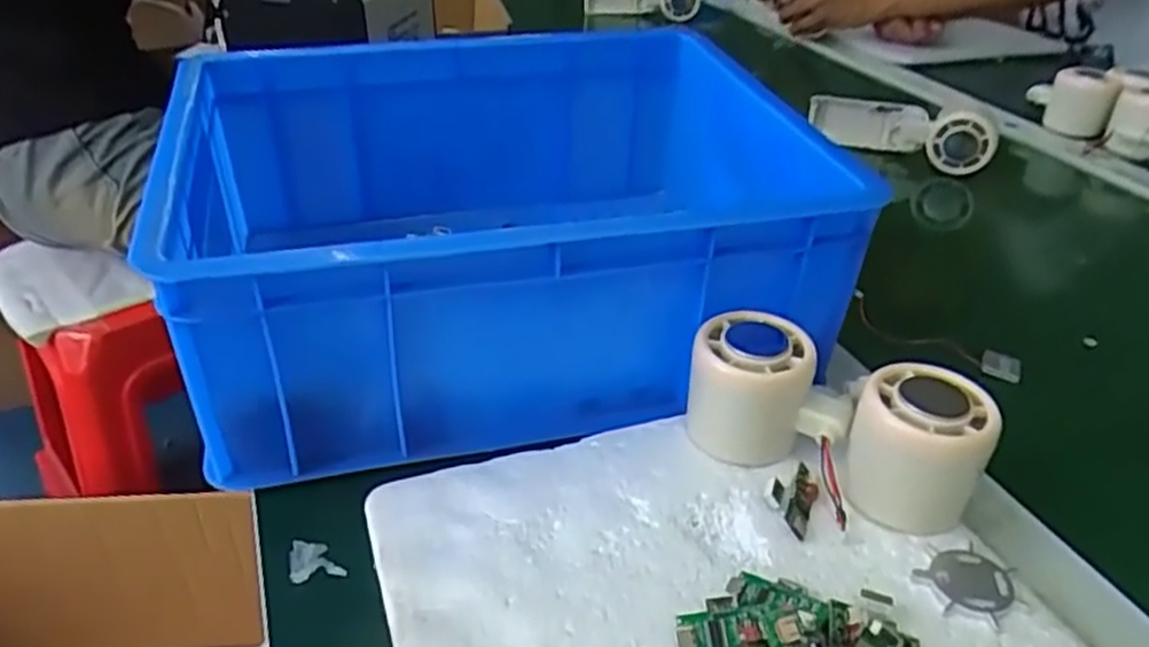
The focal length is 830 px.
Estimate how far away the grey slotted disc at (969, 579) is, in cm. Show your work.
Endpoints: (915, 568), (999, 630)
Actual size ~ 4.2 cm
Size in the image = sqrt((999 - 915)**2 + (630 - 568)**2) = 104 px
Distance from the camera = focal length * actual size / size in the image = 830 * 4.2 / 104 = 33.5 cm
